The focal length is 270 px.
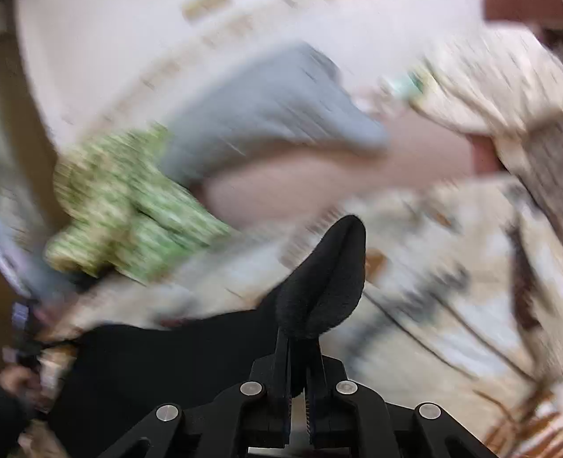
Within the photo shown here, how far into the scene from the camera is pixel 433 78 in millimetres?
448

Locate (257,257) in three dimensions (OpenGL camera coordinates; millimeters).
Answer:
(-46, -55, -522)

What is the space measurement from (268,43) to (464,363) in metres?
0.900

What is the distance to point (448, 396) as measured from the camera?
0.573 feet

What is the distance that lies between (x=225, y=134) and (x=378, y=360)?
0.517 m

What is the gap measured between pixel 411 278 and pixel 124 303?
63.2cm

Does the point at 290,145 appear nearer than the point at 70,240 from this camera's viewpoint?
Yes

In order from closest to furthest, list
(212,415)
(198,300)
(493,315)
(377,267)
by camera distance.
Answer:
(212,415) < (493,315) < (377,267) < (198,300)

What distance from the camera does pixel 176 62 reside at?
31.14 inches

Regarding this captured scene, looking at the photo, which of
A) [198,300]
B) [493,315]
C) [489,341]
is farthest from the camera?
[198,300]

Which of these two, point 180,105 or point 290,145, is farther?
point 180,105

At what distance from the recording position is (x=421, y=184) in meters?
0.503

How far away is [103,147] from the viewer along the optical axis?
0.604m

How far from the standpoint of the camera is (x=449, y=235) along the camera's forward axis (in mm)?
348

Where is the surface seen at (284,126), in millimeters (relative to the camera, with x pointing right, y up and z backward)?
(4, 207, -524)

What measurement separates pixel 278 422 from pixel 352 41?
2.853ft

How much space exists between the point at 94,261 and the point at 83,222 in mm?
215

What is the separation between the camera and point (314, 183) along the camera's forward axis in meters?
0.585

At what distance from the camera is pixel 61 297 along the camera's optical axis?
97.7cm

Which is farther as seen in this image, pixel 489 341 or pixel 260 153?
pixel 260 153

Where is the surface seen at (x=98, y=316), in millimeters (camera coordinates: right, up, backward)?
(-493, -214, -582)

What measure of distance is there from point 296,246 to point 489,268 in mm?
333

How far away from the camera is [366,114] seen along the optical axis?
20.28 inches
